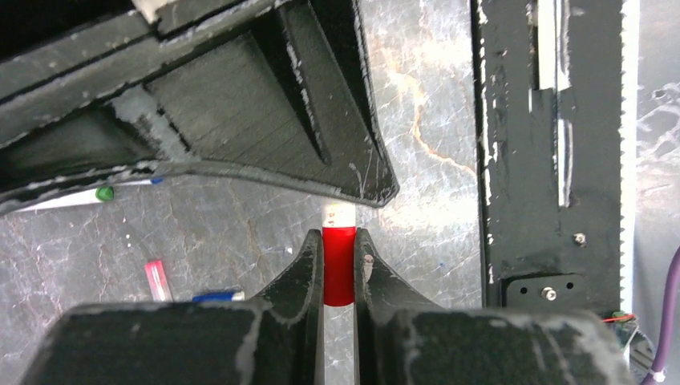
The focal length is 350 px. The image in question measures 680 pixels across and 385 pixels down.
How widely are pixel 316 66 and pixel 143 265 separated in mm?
259

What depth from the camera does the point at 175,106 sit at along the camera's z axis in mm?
81

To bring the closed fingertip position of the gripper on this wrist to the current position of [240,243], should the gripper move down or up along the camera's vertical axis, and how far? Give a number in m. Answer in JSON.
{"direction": "down", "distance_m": 0.022}

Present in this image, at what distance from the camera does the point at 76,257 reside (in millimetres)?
281

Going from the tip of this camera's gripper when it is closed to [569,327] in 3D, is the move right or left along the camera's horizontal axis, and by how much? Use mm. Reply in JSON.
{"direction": "right", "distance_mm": 24}

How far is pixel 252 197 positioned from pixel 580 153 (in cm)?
27.1

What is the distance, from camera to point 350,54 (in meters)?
0.104

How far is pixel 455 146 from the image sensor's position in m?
0.282

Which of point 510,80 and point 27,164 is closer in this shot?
point 27,164

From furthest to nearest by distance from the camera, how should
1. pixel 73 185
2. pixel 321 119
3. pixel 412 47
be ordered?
pixel 412 47 > pixel 321 119 > pixel 73 185

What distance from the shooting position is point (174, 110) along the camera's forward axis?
81 millimetres

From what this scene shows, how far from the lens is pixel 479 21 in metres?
0.270

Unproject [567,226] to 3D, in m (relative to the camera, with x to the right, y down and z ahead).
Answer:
(0.187, 0.028, 0.290)

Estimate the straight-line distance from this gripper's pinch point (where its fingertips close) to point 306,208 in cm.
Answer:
13.8

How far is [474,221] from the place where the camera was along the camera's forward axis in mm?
291

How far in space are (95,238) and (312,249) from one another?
0.253 m

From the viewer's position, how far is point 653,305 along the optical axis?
30.4 cm

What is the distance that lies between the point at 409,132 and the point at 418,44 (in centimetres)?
6.9

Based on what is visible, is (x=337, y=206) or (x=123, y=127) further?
(x=337, y=206)

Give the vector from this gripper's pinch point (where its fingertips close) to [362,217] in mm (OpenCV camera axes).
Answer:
(16, 1, 137)

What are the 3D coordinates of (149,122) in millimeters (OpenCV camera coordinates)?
(-42, -15, 73)

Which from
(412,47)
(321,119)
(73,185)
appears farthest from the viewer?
(412,47)

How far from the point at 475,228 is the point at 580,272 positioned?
0.324 ft

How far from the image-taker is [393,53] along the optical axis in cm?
27.1

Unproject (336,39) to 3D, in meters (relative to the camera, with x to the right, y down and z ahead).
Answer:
(-0.003, -0.045, 0.102)

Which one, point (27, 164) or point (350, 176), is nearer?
point (27, 164)

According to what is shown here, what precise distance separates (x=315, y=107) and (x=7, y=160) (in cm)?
7.1
